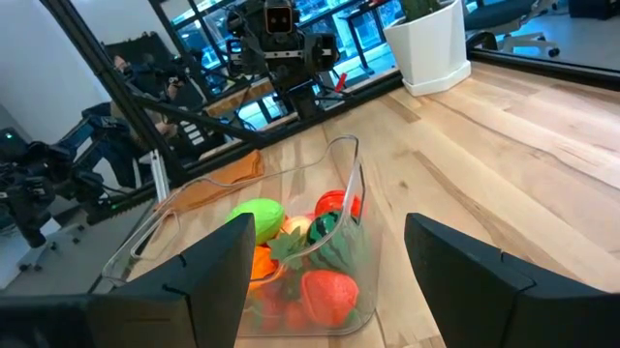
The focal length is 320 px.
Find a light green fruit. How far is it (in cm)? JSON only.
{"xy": [265, 208], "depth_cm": 32.6}
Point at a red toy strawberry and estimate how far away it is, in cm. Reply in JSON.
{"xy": [330, 291], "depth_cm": 25.4}
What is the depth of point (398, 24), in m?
0.61
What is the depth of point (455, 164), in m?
0.39
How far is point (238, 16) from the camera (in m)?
0.56
